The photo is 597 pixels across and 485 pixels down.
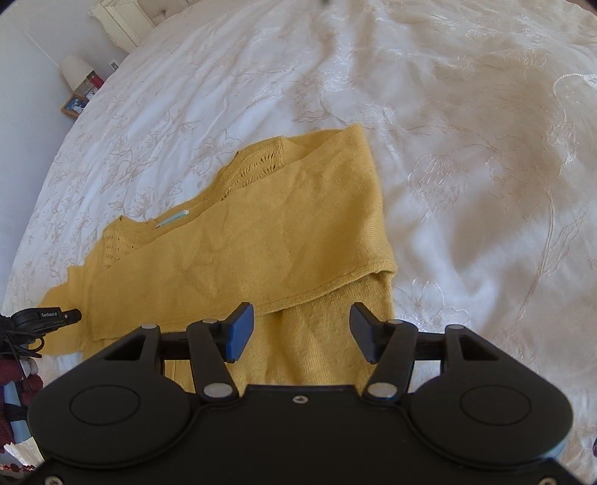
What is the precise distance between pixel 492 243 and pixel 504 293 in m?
0.038

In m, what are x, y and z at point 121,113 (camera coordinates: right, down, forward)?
(-0.482, -0.355, 0.554)

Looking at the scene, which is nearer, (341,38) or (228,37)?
(341,38)

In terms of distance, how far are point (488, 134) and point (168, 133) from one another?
1.432ft

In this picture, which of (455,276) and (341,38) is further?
(341,38)

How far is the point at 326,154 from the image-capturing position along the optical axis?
0.798ft

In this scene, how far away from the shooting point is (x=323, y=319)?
0.626 ft

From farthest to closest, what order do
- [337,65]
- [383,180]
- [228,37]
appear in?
[228,37] → [337,65] → [383,180]

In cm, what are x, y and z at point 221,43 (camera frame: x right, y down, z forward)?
(-20.0, -49.5, 51.6)

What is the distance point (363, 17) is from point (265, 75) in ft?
0.710

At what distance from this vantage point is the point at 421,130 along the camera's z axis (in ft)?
0.731

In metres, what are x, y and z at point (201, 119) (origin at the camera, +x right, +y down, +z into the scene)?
(-0.151, -0.188, 0.358)

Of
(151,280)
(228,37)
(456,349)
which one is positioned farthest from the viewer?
(228,37)

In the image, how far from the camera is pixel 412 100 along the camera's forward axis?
0.782 ft

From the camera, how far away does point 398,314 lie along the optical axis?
0.178 metres

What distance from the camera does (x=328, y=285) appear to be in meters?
0.197

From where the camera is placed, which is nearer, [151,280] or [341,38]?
[151,280]

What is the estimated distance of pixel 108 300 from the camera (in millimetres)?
286

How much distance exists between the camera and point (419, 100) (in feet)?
0.770

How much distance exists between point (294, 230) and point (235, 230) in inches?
2.30

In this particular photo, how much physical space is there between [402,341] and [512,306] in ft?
0.415

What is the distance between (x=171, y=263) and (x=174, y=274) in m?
0.013

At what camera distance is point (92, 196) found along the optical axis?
0.424 meters
